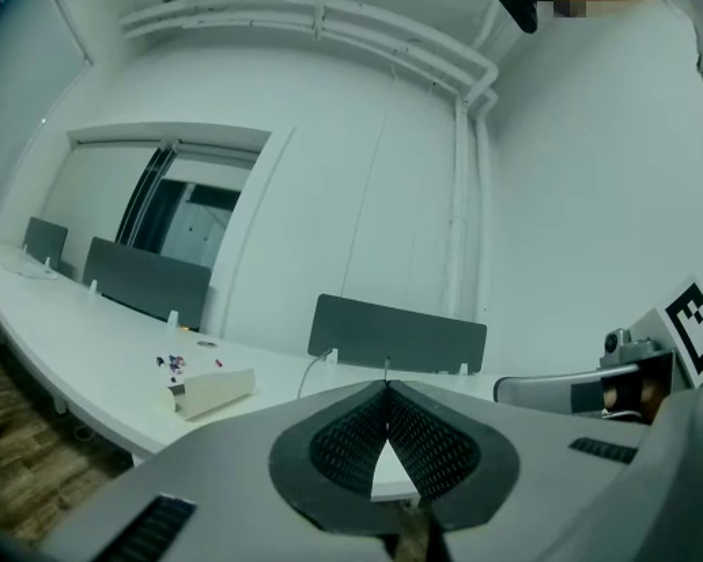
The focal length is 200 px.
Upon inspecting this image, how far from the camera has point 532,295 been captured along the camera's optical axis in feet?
2.77

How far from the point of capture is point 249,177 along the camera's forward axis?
3.027 ft

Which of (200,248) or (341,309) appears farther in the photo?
(200,248)

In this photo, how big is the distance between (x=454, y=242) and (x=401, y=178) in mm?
476

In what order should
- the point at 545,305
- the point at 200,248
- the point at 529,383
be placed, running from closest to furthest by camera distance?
the point at 529,383 < the point at 545,305 < the point at 200,248

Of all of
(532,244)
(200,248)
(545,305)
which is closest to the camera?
(545,305)

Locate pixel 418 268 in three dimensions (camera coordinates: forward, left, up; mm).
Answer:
(1014, -340, 64)

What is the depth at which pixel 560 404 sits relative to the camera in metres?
0.08

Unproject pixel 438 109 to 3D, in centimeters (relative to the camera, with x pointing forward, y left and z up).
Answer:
(125.4, -63.7, 137.5)

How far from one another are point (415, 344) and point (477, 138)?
1.65 m

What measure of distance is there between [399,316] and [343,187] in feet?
2.31

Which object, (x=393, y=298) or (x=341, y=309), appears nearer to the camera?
(x=341, y=309)

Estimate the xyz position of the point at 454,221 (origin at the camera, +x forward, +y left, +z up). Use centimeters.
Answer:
(103.0, -56.9, 34.0)

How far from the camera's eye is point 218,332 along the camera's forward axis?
81.3 centimetres

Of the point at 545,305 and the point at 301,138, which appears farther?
the point at 301,138

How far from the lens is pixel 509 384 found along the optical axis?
110mm

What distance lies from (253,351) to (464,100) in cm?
221.4

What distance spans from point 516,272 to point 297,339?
125.1 cm

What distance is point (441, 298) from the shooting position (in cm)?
100.9

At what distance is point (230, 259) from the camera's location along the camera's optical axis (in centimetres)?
86.2

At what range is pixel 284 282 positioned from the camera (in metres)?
0.91

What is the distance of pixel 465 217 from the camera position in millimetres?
1027

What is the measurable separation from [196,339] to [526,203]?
6.017 feet
